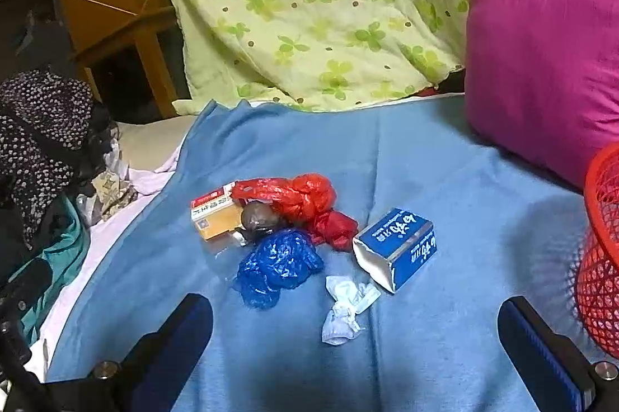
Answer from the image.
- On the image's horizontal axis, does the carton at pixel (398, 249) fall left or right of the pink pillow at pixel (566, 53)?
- left
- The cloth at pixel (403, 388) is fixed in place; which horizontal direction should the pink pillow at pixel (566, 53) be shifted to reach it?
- left
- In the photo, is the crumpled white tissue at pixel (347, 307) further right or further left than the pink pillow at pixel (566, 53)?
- left
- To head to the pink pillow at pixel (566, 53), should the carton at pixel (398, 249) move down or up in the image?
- up
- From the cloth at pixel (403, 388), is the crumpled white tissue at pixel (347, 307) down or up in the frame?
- up
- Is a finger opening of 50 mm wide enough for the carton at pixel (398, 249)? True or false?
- false
